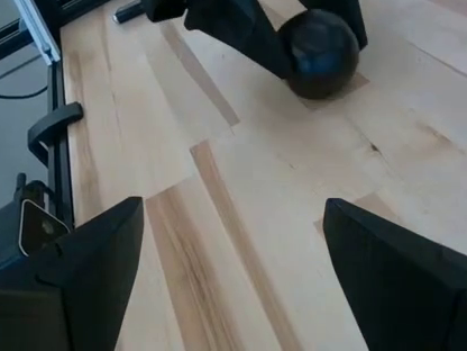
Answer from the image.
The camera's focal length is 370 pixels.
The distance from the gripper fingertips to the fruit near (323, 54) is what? 0.16 metres.
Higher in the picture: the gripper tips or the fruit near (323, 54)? The fruit near (323, 54).
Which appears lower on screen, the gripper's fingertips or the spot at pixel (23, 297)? The spot at pixel (23, 297).
